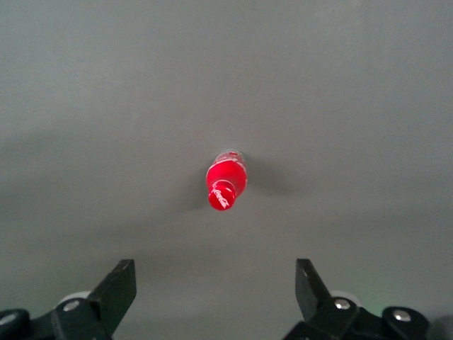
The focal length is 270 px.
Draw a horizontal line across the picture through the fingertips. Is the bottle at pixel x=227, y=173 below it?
no

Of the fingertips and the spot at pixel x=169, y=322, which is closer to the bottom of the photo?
the spot at pixel x=169, y=322

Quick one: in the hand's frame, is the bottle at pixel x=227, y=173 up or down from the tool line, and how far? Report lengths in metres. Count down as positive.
-0.027

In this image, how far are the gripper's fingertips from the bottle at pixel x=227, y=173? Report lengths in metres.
0.174

